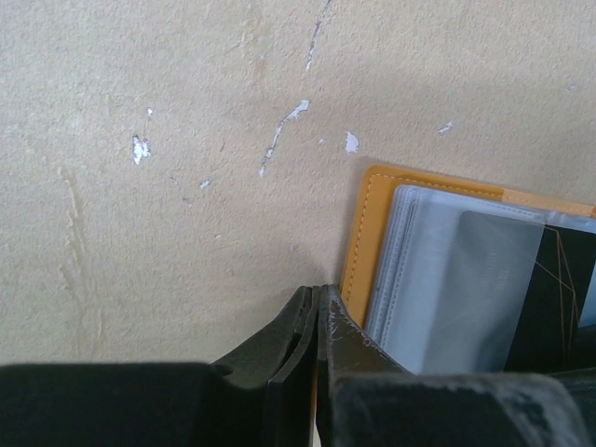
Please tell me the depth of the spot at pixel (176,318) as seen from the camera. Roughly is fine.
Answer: 15 centimetres
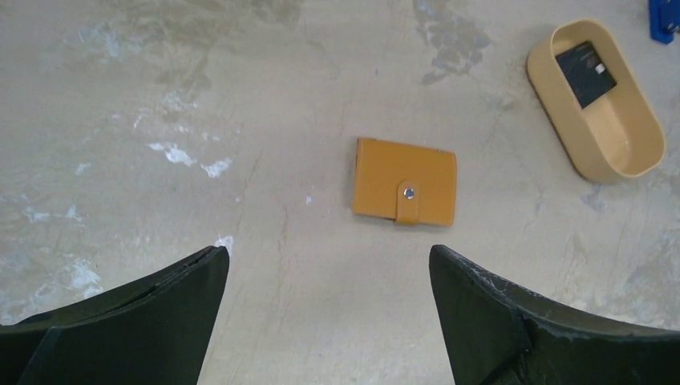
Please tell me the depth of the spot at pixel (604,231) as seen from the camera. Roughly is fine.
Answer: 40 centimetres
